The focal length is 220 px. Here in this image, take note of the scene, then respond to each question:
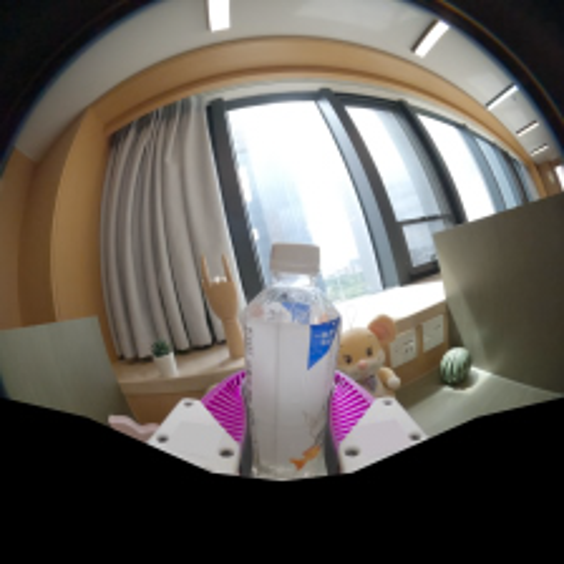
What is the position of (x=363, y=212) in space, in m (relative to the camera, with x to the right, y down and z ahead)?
(0.475, -0.401, 1.189)

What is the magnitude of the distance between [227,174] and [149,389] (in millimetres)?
989

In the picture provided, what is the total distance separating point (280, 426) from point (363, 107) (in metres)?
1.891

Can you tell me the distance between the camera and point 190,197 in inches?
31.57

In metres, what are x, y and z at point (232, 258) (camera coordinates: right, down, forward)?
(-0.197, -0.092, 0.857)

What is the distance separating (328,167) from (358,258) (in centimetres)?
57.7

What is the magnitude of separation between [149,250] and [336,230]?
93.2 cm

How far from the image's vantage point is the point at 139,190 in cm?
77.0

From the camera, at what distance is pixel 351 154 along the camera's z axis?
1.113 metres

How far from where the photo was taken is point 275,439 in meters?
0.103

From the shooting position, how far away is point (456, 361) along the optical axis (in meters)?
0.380

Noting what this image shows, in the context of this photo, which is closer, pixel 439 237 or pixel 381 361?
pixel 381 361

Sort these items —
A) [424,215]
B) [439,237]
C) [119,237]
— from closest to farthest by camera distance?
[439,237], [119,237], [424,215]

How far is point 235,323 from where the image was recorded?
572 mm

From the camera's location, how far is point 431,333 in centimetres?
49.9

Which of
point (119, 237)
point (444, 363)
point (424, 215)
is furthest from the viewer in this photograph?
point (424, 215)

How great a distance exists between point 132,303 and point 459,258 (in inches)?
41.10

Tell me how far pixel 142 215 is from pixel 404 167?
61.79 inches

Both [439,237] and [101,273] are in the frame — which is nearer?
[439,237]

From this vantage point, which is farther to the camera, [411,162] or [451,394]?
[411,162]

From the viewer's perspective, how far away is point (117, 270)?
699mm

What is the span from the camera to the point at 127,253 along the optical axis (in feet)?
2.264

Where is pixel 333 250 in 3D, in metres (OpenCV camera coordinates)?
(0.275, -0.166, 1.163)
